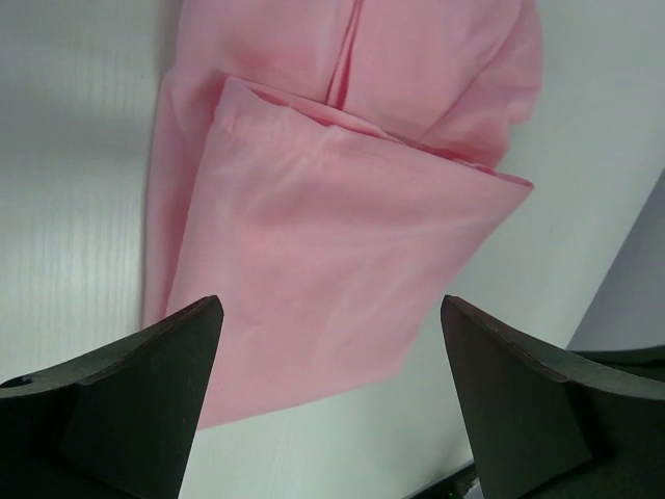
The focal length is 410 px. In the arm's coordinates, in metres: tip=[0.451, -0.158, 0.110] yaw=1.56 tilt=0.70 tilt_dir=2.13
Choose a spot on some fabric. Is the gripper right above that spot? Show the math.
Fabric: pixel (326, 187)
Going straight down, the gripper lands at: (237, 221)
Offset right in the picture: about 0.055 m
Offset up in the picture: about 0.007 m
Picture right, in the arm's axes = (cos(yaw), sin(yaw)) = (cos(1.56), sin(1.56)) = (0.011, 1.000)
Picture up, in the arm's axes = (-sin(yaw), cos(yaw)) = (-1.000, 0.011)
Move = offset right * picture right + offset up * picture up = 0.055 * (0.011, 1.000) + 0.007 * (-1.000, 0.011) = (-0.006, 0.055) m
Target = tip + move = (0.451, -0.158) + (-0.006, 0.055) = (0.445, -0.103) m
Length of the move = sqrt((-0.006)^2 + 0.055^2) = 0.055 m
Lined up (within 0.02 m)? 0.055 >= 0.02, so no
